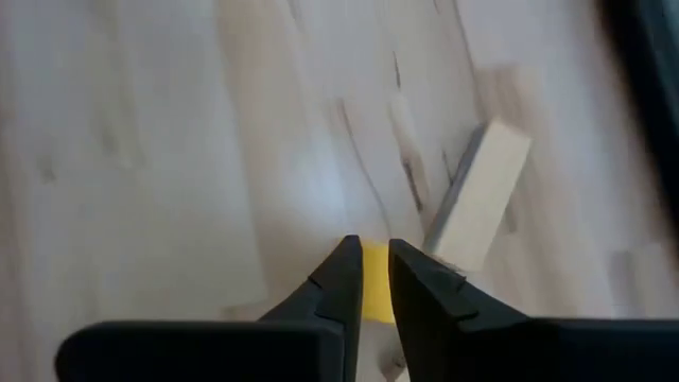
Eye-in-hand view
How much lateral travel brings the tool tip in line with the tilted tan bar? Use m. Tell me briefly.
Roughly 0.050 m right for the tilted tan bar.
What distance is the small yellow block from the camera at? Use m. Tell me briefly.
Close to 0.136 m.
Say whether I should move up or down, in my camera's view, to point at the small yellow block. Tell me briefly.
Down, in the image.
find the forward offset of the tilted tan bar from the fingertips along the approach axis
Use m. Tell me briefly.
About 0.057 m.
